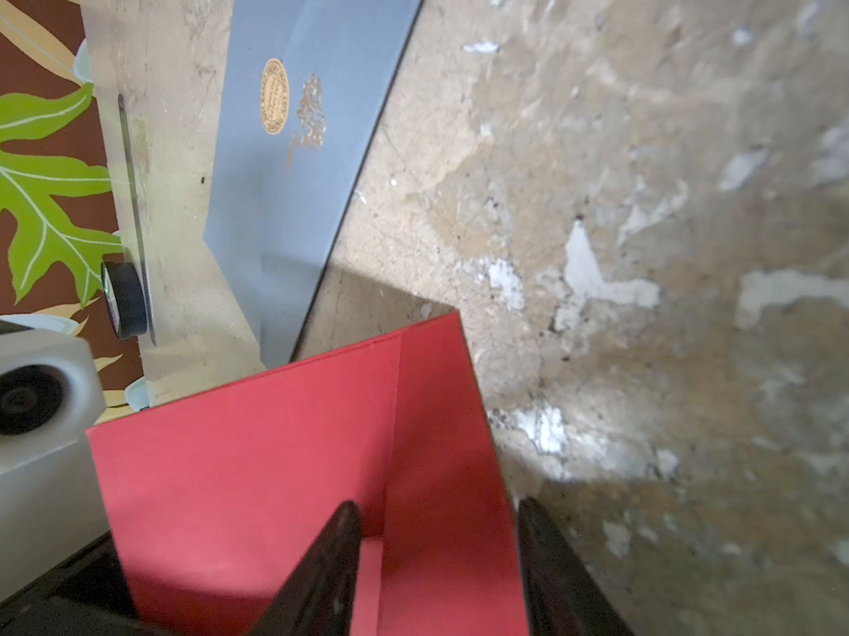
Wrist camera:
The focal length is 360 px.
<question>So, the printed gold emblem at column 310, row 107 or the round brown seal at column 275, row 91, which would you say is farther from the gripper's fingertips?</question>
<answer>round brown seal</answer>
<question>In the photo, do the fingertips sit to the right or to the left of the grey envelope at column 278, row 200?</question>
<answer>right</answer>
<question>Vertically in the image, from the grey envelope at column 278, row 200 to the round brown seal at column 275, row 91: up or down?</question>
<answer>up</answer>
